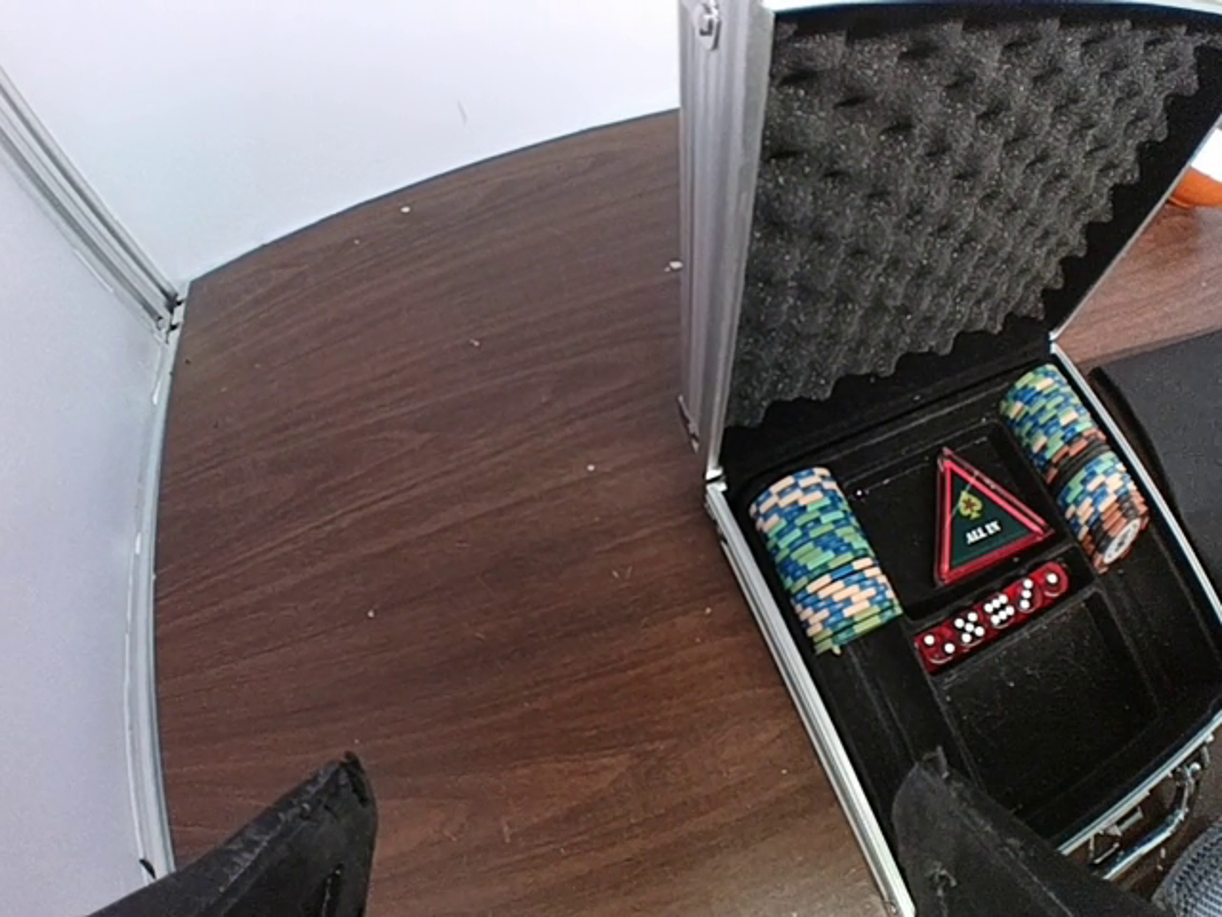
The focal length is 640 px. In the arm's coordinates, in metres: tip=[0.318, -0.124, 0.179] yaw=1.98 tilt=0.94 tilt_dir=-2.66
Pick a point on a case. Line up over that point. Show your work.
Case: at (919, 180)
Going straight down, the gripper lands at: (678, 803)
Gap right in the image: about 0.081 m
Gap up in the image: about 0.148 m
Image right, in the arm's axes = (cos(yaw), sin(yaw)) = (cos(1.98), sin(1.98)) = (-0.398, 0.917)
Image up, in the arm's axes = (-sin(yaw), cos(yaw)) = (-0.917, -0.398)
Move = gap right * image right + gap up * image up = 0.081 * (-0.398, 0.917) + 0.148 * (-0.917, -0.398) = (-0.168, 0.015) m
Target = tip + move = (0.318, -0.124) + (-0.168, 0.015) = (0.150, -0.109) m
Distance to move = sqrt((-0.168)^2 + 0.015^2) = 0.169 m
Lined up already (within 0.02 m)? 0.169 >= 0.02, so no
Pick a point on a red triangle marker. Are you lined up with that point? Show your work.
Red triangle marker: at (986, 524)
Going straight down, the gripper lands at: (678, 803)
Gap right in the image: about 0.147 m
Gap up in the image: about 0.112 m
Image right, in the arm's axes = (cos(yaw), sin(yaw)) = (cos(1.98), sin(1.98)) = (-0.398, 0.917)
Image up, in the arm's axes = (-sin(yaw), cos(yaw)) = (-0.917, -0.398)
Move = gap right * image right + gap up * image up = 0.147 * (-0.398, 0.917) + 0.112 * (-0.917, -0.398) = (-0.161, 0.090) m
Target = tip + move = (0.318, -0.124) + (-0.161, 0.090) = (0.157, -0.034) m
Distance to move = sqrt((-0.161)^2 + 0.090^2) = 0.184 m
Lined up (within 0.02 m)? 0.184 >= 0.02, so no
